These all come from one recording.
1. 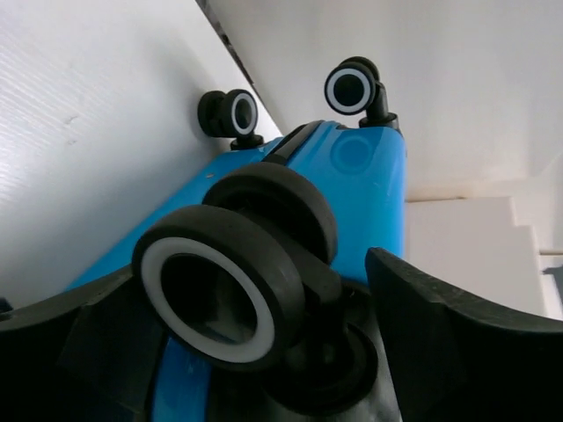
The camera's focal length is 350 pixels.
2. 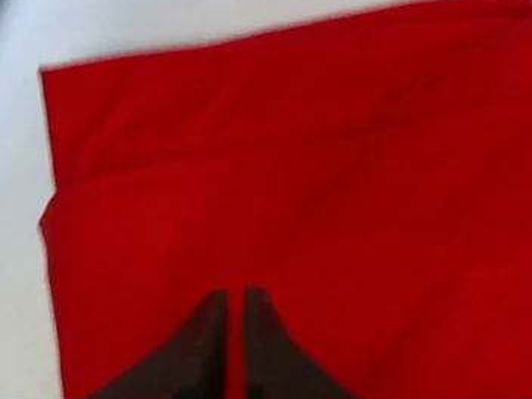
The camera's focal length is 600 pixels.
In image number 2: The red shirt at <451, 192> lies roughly 9.5 cm from the fingertips.
